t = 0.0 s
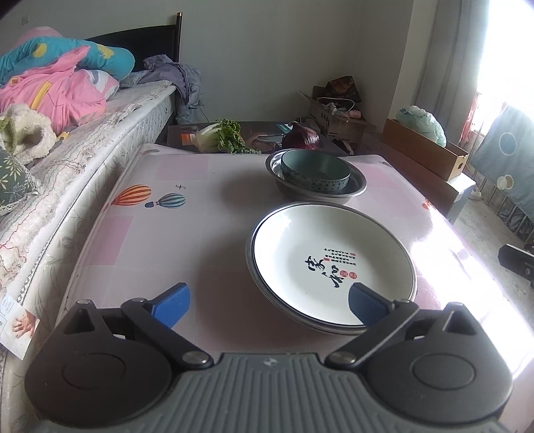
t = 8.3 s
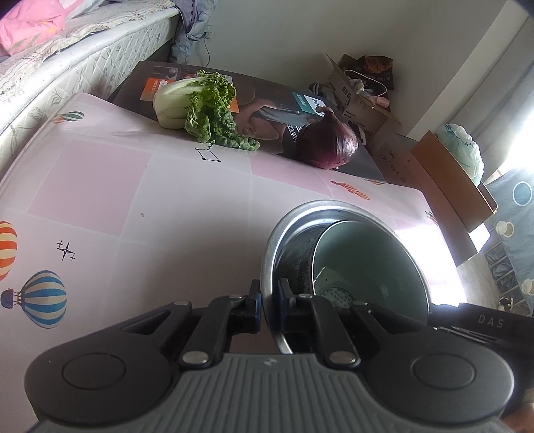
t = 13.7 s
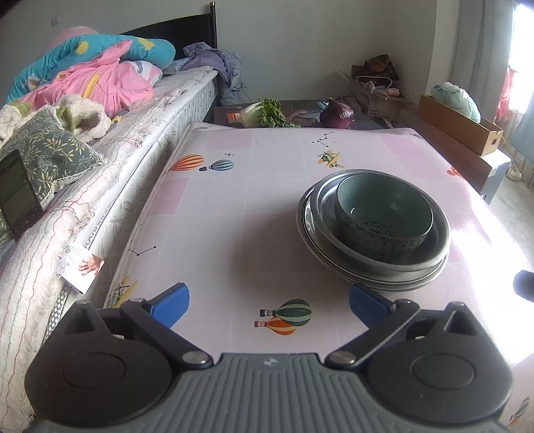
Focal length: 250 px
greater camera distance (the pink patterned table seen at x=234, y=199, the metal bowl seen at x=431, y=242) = pink patterned table
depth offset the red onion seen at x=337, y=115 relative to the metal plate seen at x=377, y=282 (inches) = 16.5
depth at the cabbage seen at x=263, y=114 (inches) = 24.6
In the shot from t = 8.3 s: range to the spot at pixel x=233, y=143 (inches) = 12.1
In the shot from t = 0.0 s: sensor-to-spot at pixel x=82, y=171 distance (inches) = 14.7
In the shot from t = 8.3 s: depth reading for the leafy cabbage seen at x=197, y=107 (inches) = 11.0
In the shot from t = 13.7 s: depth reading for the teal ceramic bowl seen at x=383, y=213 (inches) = 11.5
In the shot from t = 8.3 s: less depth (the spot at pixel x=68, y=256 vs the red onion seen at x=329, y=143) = spot at pixel x=68, y=256
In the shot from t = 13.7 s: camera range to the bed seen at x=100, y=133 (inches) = 18.7
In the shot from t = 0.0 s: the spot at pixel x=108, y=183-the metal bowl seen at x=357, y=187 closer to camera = metal bowl seen at x=357, y=187
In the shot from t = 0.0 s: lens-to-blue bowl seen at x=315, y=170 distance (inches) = 16.7
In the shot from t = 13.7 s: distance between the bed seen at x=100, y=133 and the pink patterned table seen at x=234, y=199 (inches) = 16.5
